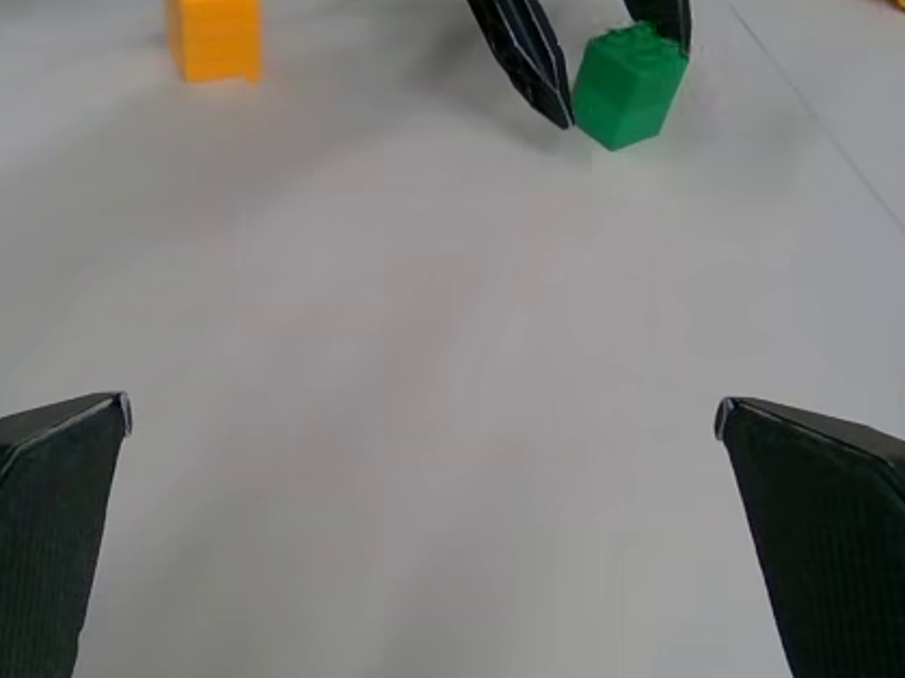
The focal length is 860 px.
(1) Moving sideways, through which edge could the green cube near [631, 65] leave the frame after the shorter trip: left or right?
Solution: right
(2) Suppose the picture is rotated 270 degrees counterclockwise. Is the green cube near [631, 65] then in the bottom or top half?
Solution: bottom
